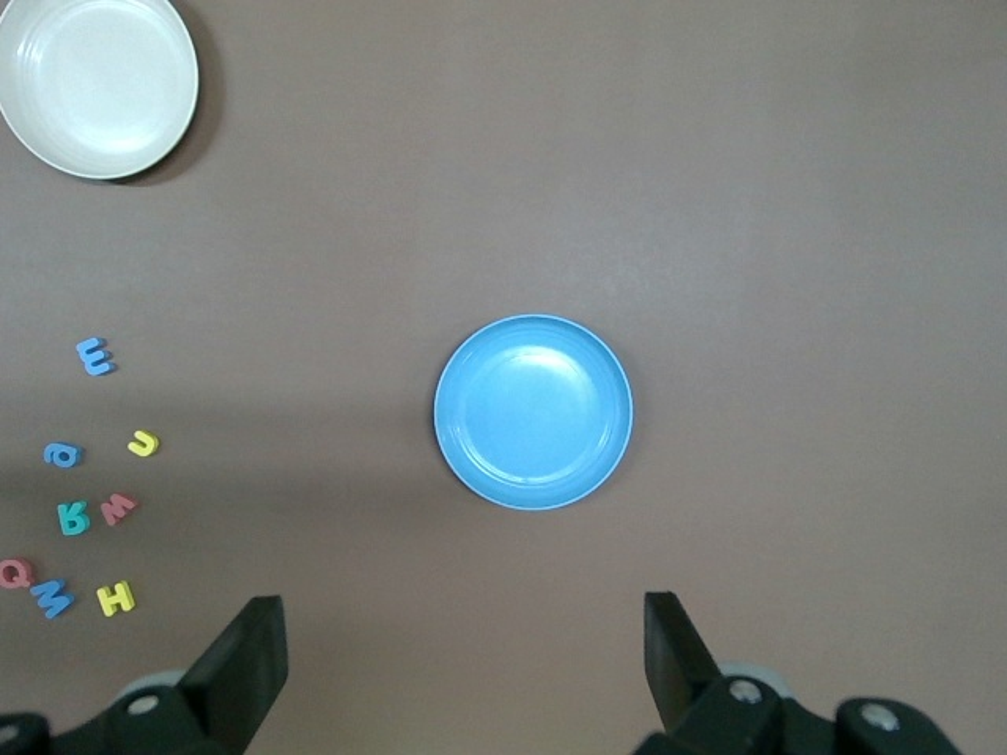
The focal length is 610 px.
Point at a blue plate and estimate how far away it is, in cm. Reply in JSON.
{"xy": [532, 405], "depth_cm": 62.4}
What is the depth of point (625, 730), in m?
0.659
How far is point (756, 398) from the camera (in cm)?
62.4
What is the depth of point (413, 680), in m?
0.657
